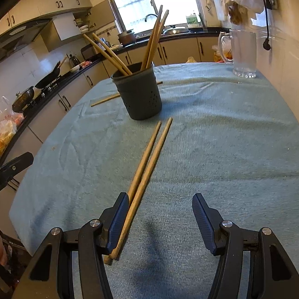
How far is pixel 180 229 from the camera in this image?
130mm

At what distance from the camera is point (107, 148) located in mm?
255

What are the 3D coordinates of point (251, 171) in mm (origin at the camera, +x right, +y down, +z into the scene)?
(129, 26, 144)

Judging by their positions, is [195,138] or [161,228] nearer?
[161,228]

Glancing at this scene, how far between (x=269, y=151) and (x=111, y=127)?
0.297 m

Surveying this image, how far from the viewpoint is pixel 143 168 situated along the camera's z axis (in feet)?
0.648

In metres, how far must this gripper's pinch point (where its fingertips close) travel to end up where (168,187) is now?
0.045

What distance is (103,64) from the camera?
4.645ft

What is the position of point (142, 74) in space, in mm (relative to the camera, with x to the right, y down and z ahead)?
(-14, -124, 212)

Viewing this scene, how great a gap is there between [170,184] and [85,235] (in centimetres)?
12.5

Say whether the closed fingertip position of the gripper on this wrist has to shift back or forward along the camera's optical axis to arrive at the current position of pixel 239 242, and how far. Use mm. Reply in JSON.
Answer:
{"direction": "back", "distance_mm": 75}

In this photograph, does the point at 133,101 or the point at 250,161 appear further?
the point at 133,101

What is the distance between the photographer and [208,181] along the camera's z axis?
0.513ft

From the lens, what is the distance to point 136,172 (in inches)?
7.84

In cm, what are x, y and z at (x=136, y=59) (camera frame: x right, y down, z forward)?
(-15.5, -97.5, 131.4)

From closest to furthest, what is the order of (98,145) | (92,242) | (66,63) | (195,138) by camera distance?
(92,242), (195,138), (98,145), (66,63)

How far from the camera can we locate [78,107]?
466 millimetres

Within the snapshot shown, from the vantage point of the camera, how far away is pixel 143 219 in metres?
0.150

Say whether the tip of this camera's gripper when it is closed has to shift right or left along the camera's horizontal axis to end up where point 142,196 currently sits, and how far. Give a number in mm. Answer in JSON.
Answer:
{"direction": "left", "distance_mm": 20}

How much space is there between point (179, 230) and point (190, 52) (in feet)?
4.816

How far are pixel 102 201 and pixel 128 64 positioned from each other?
1589mm

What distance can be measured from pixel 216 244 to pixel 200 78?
15.16 inches

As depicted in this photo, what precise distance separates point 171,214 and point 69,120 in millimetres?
431

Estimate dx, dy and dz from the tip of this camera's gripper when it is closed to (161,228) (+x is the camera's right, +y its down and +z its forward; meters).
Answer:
(0.002, 0.042, 0.011)

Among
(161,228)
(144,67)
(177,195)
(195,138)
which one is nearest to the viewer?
(161,228)

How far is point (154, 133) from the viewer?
238 millimetres

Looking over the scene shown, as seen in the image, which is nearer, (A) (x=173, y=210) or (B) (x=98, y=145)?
(A) (x=173, y=210)
